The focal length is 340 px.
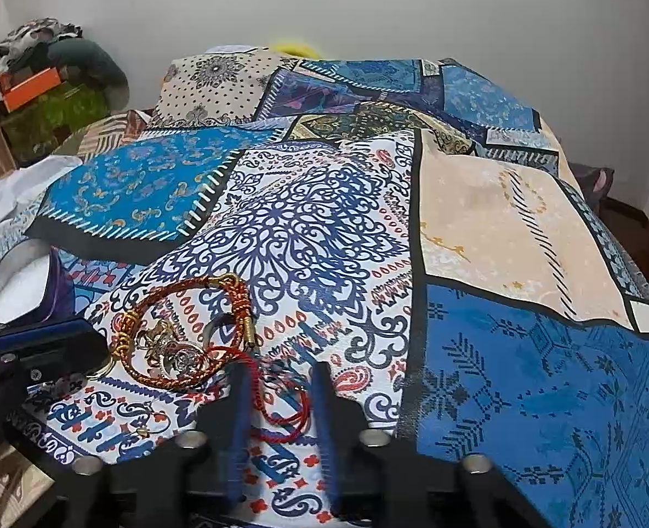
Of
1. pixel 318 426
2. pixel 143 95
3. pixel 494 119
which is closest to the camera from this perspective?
pixel 318 426

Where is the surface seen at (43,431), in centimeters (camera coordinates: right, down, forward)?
(-10.9, 6.5, 8.6)

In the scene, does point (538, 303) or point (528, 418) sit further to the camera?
point (538, 303)

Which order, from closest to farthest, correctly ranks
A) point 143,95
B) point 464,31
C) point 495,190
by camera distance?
point 495,190
point 464,31
point 143,95

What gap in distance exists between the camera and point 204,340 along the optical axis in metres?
0.130

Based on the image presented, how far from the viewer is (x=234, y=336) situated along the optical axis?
0.428ft

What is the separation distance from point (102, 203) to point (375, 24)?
4.296ft

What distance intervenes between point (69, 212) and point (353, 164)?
0.263 metres

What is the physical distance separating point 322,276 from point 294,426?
0.069 meters

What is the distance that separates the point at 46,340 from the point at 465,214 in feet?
0.824

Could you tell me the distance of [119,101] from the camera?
4.661 ft

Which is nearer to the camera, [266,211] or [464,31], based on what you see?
[266,211]

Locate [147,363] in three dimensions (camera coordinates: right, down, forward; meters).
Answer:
(-0.073, 0.041, 0.122)

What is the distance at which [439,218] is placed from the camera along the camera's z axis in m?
0.209

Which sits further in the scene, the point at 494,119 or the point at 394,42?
the point at 394,42

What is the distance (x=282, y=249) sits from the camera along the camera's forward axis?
161mm

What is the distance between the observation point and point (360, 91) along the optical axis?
0.625m

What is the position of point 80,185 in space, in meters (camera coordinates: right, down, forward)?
(-0.247, -0.088, 0.278)

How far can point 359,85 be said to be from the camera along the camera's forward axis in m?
0.639

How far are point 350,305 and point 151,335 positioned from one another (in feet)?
0.289

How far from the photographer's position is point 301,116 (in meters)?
0.439

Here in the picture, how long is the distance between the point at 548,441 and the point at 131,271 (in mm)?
255

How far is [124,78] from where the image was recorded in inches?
51.94
